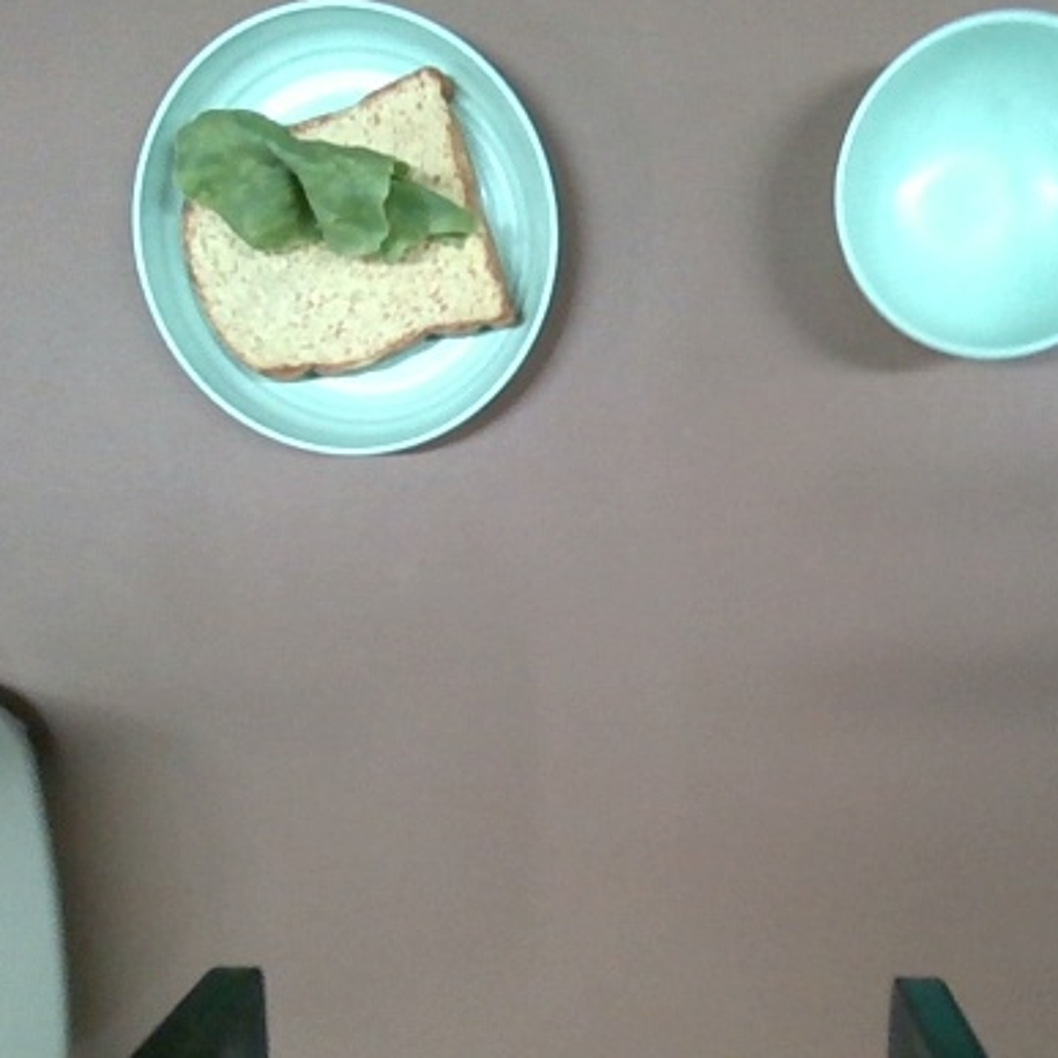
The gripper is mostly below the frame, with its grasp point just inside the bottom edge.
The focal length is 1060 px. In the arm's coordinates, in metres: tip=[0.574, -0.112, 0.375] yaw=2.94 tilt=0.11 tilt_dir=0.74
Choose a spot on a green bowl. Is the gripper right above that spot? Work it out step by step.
Green bowl: at (1004, 170)
Where the gripper would land: (672, 626)
Offset right in the image ≈ 0.155 m
Offset up in the image ≈ 0.210 m
Image right, in the arm's axes = (cos(yaw), sin(yaw)) = (cos(2.94), sin(2.94)) = (-0.980, 0.200)
Image up, in the arm's axes = (-sin(yaw), cos(yaw)) = (-0.200, -0.980)
Move = offset right × image right + offset up × image up = 0.155 × (-0.980, 0.200) + 0.210 × (-0.200, -0.980) = (-0.194, -0.175) m
Target = tip + move = (0.574, -0.112) + (-0.194, -0.175) = (0.380, -0.287) m
Distance to move = √((-0.194)² + (-0.175)²) = 0.261 m
Lined up (within 0.02 m)? 0.261 ≥ 0.02, so no
